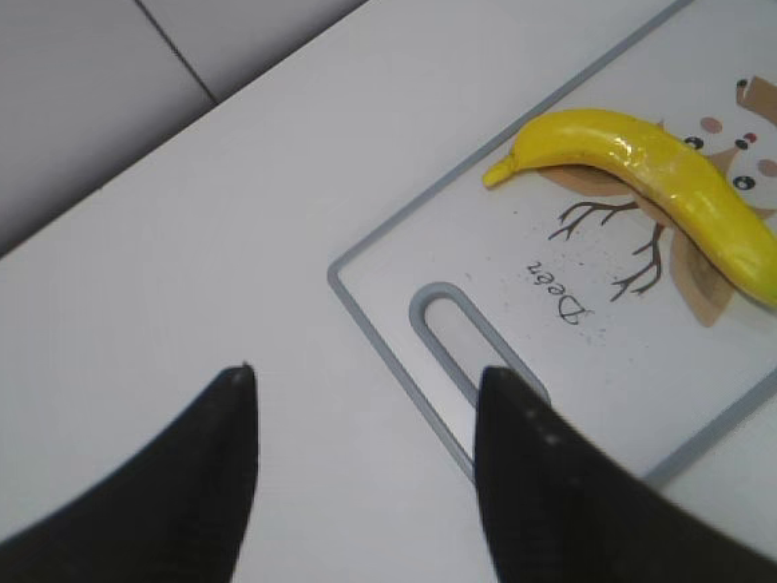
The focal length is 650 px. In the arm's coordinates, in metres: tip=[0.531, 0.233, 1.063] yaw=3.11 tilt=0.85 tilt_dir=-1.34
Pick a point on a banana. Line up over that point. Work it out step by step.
Banana: pixel (614, 142)
Where the gripper would land: (505, 521)
Gap right in the picture ≈ 0.087 m
Gap up in the picture ≈ 0.209 m
Picture right, in the arm's axes = (cos(yaw), sin(yaw)) = (cos(3.11), sin(3.11)) = (-1.000, 0.032)
Picture up, in the arm's axes = (-sin(yaw), cos(yaw)) = (-0.032, -1.000)
Move = gap right · picture right + gap up · picture up = 0.087 · (-1.000, 0.032) + 0.209 · (-0.032, -1.000) = (-0.094, -0.206) m
New position = tip + move = (0.531, 0.233) + (-0.094, -0.206) = (0.437, 0.027) m
Distance to move = √((-0.094)² + (-0.206)²) = 0.226 m
Already lined up (within 0.02 m)? 0.226 ≥ 0.02, so no
